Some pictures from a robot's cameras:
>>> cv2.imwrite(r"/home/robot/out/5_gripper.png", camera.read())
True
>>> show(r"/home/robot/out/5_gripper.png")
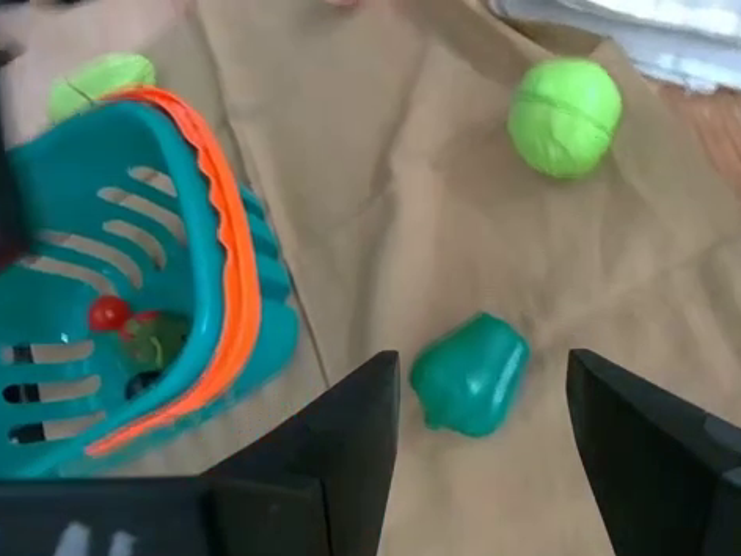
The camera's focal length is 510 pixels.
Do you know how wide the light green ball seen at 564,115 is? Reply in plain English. The physical width of the light green ball seen at 564,115 comes out to 4.9 cm.
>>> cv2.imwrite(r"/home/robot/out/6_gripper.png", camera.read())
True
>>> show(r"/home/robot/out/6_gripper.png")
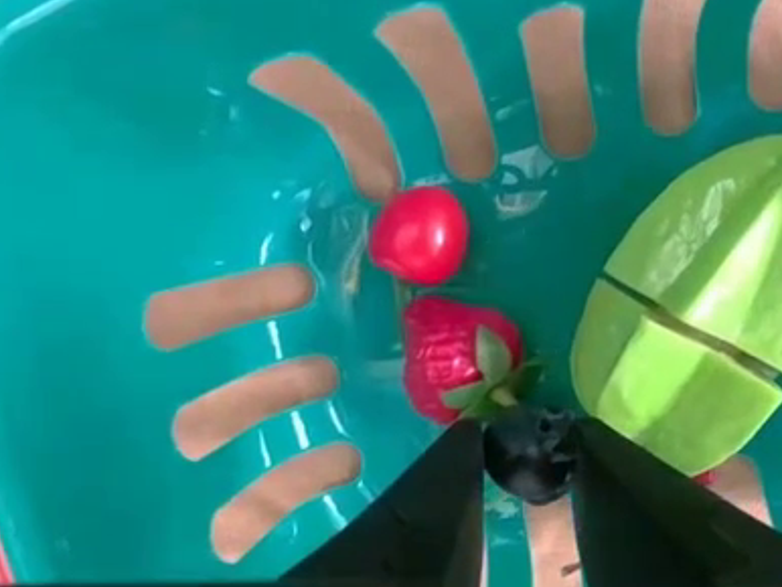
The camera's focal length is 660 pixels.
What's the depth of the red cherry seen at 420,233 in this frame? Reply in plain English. Seen from the camera, the red cherry seen at 420,233 lies at a depth of 15.7 cm.
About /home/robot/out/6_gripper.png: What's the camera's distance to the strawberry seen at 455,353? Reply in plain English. Seen from the camera, the strawberry seen at 455,353 lies at a depth of 15.9 cm.
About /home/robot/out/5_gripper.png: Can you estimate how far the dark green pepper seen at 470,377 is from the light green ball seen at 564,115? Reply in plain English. The vector from the light green ball seen at 564,115 to the dark green pepper seen at 470,377 has a length of 12.0 cm.
